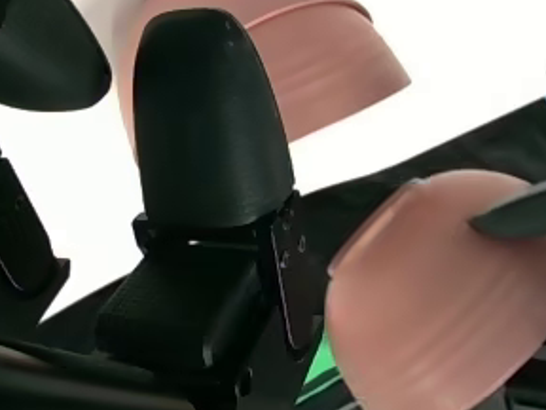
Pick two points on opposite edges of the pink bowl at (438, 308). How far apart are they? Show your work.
Real size ≈ 8.3 cm
Opposite edges: (372, 215), (522, 366)
Size in the image = √((522 − 372)² + (366 − 215)²) = 213 px
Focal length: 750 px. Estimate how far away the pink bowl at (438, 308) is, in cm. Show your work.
Distance = focal length × real size ÷ size in the image = 750 × 8.3 ÷ 213 = 29.2 cm
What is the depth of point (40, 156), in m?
0.386
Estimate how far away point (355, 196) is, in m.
0.952
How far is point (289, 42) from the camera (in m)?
0.276
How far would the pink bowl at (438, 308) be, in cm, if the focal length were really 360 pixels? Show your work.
Distance = focal length × real size ÷ size in the image = 360 × 8.3 ÷ 213 = 14.0 cm
